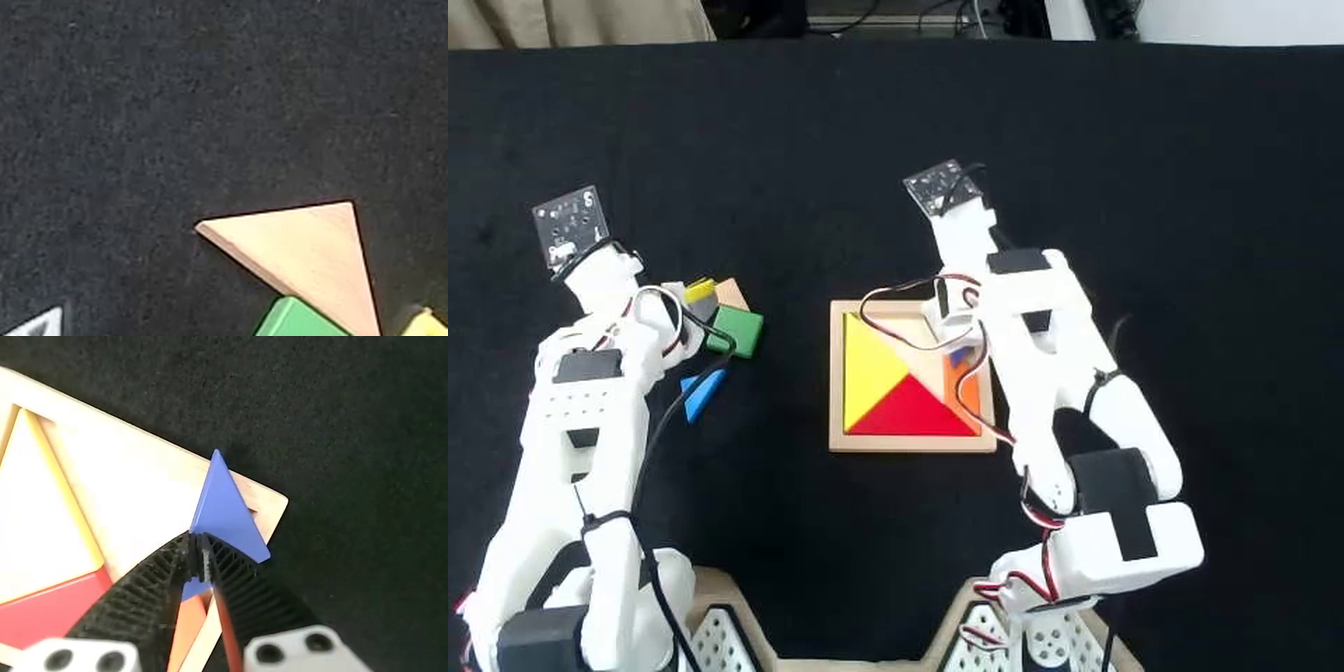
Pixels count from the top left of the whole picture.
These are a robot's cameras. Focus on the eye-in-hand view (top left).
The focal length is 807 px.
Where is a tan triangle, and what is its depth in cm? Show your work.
Pixel: (295, 260)
Edges: (286, 294), (345, 201)
Apparent size = sqrt((345 - 286)^2 + (294 - 201)^2) = 110 px
True size: about 2.6 cm
Distance from the camera = focal length * true size / apparent size = 807 * 2.6 / 110 = 19.1 cm
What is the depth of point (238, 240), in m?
0.177
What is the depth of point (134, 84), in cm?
18.2
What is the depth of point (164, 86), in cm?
18.2
